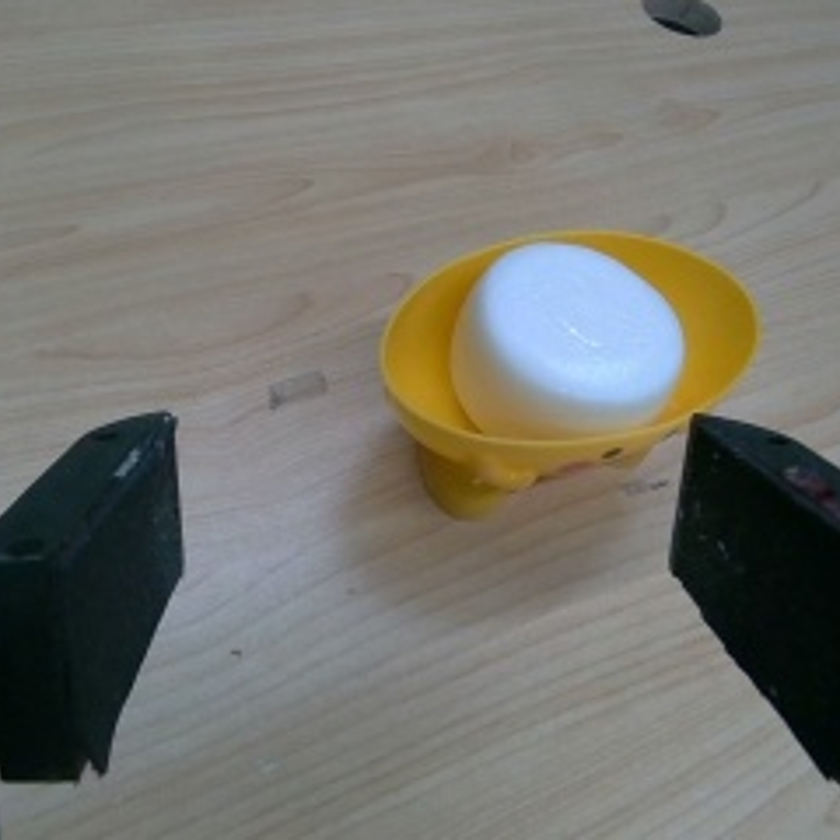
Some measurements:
[request] how wide the white soap located at column 572, row 348 is in inches?
[reply] Something like 2.5 inches.
[request] the depth at the white soap located at column 572, row 348 in inches?
[reply] About 8.2 inches from the camera.
